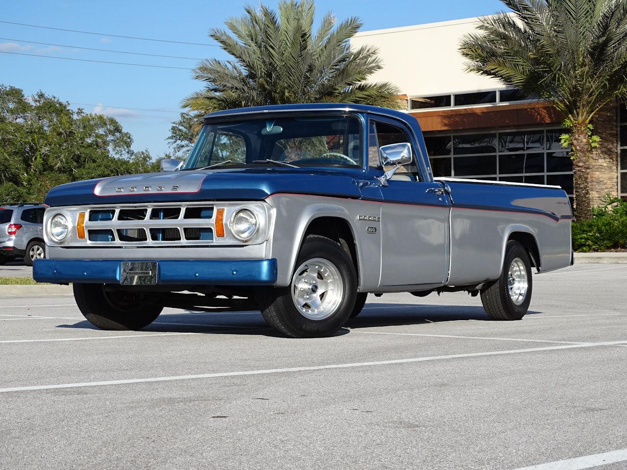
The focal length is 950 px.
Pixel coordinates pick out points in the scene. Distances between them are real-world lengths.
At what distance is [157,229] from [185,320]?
9.50ft

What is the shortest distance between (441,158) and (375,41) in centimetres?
562

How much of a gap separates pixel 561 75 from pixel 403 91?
1154 cm

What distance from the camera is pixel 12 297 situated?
15.8m

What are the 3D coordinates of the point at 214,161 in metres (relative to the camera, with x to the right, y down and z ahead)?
(-0.96, -0.71, 9.23)

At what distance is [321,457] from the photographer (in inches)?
161

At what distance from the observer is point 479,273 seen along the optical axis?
991 centimetres

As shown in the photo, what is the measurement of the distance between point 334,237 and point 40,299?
326 inches

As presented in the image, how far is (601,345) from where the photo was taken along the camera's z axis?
795 centimetres

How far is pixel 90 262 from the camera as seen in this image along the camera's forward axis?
8.08 metres

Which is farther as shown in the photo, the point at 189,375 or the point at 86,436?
the point at 189,375

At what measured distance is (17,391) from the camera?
5574mm

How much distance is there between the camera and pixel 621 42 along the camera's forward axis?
27.3m

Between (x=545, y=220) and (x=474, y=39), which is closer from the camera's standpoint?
(x=545, y=220)

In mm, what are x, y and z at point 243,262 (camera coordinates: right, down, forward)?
(-544, 216, 7430)

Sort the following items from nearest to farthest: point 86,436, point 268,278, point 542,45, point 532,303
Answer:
1. point 86,436
2. point 268,278
3. point 532,303
4. point 542,45

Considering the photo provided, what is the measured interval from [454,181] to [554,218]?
7.48 feet

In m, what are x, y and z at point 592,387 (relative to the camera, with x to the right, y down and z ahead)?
(1.72, 0.94, 5.87)

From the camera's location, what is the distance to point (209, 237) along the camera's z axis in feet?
25.0

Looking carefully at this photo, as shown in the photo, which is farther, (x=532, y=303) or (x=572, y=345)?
(x=532, y=303)

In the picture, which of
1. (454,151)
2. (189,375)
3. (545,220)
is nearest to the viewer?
(189,375)

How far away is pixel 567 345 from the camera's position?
26.0 ft

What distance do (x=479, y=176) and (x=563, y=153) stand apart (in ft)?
12.1
